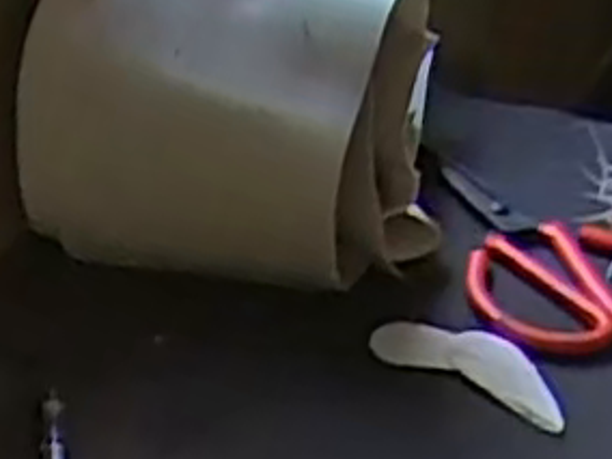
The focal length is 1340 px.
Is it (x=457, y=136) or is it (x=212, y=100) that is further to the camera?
(x=457, y=136)

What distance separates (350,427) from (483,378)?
0.07 metres

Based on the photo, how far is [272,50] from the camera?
0.57 meters

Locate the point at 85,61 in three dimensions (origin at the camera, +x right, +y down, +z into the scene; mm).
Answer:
(-100, -76, 600)

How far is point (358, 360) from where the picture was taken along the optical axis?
58.1 cm

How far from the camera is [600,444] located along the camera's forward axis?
0.54m

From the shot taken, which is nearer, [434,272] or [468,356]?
[468,356]

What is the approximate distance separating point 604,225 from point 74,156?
0.26 meters

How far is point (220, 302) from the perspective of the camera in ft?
2.07

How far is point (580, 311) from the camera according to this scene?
2.010 ft

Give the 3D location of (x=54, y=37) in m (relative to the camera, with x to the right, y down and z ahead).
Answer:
(-0.115, -0.088, 0.605)

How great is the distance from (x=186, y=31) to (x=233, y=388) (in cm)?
15.5

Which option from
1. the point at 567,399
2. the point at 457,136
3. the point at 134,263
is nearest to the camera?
the point at 567,399

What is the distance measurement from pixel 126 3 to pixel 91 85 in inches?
1.62

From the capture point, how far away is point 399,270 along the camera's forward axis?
2.095 ft

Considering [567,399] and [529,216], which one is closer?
[567,399]

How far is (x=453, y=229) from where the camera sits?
2.170ft

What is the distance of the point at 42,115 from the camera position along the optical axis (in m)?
0.61

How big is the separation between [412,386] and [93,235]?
17.3 cm

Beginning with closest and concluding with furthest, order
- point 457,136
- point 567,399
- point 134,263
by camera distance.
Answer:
1. point 567,399
2. point 134,263
3. point 457,136

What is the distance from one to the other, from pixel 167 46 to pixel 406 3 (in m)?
0.11

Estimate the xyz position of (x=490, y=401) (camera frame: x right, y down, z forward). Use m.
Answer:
(0.076, 0.071, 0.563)

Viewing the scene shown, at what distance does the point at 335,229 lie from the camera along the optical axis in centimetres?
60.4
